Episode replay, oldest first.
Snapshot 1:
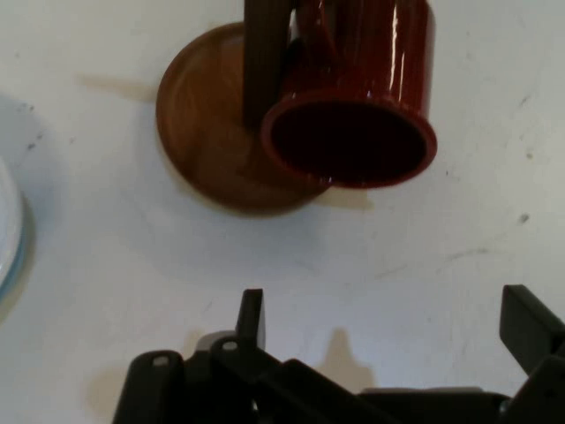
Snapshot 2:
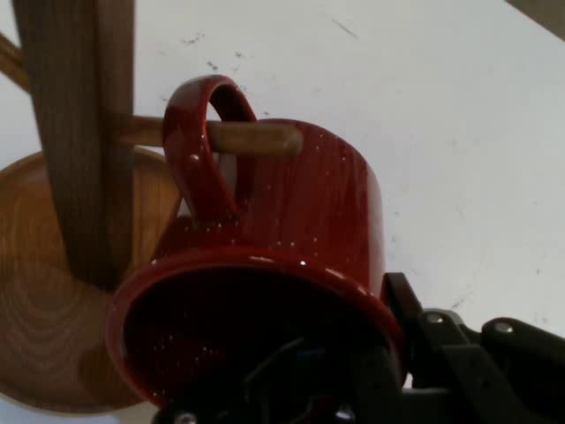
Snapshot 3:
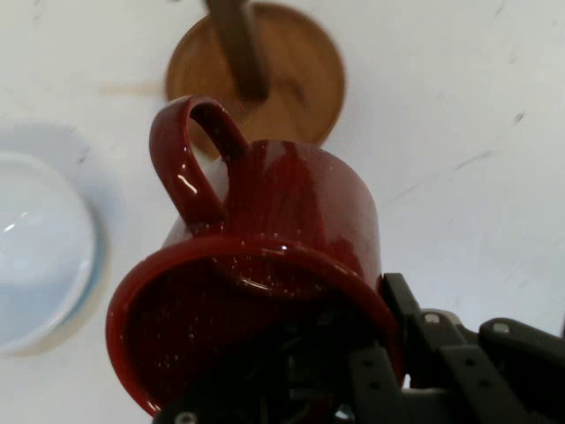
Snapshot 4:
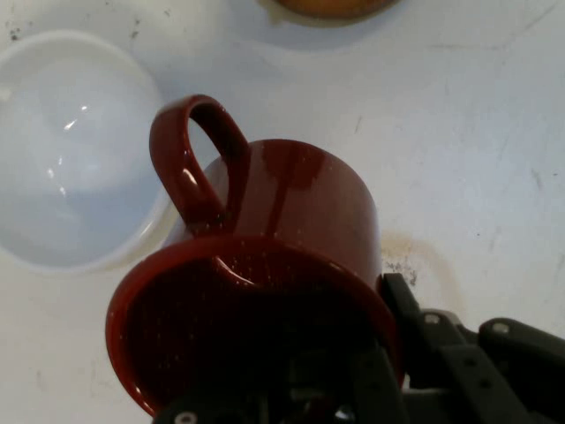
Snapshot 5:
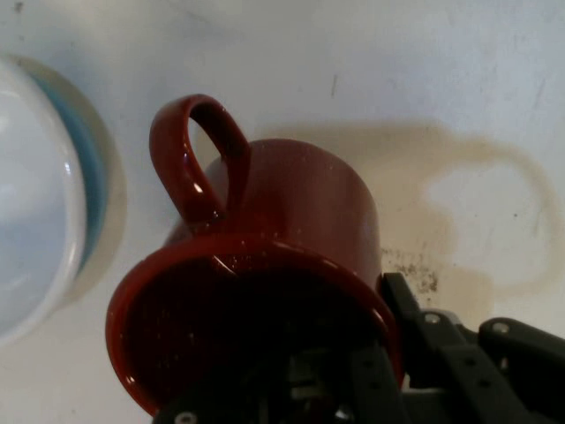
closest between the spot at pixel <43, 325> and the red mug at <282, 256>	The red mug at <282, 256>.
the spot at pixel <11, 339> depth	24.7 centimetres.
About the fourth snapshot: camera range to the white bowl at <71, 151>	38.9 centimetres.
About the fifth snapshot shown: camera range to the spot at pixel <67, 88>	29.4 centimetres.
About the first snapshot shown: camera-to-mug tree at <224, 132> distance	39.9 centimetres.
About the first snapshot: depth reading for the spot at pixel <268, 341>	35.7 centimetres.
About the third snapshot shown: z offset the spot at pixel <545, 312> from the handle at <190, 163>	25.6 centimetres.
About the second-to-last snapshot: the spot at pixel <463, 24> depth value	35.1 centimetres.
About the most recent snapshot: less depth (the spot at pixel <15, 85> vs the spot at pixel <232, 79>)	The spot at pixel <15, 85>.
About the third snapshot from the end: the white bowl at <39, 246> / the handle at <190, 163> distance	35.6 centimetres.
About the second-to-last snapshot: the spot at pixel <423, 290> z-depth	35.5 centimetres.
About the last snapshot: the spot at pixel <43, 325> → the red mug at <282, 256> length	24.9 centimetres.
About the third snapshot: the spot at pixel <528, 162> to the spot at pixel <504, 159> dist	1.8 centimetres.
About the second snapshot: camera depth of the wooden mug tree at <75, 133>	15.6 centimetres.
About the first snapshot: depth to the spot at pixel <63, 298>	35.9 centimetres.
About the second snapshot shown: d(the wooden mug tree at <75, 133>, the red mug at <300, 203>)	6.9 centimetres.
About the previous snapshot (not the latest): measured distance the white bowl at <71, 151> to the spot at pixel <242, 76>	13.5 centimetres.
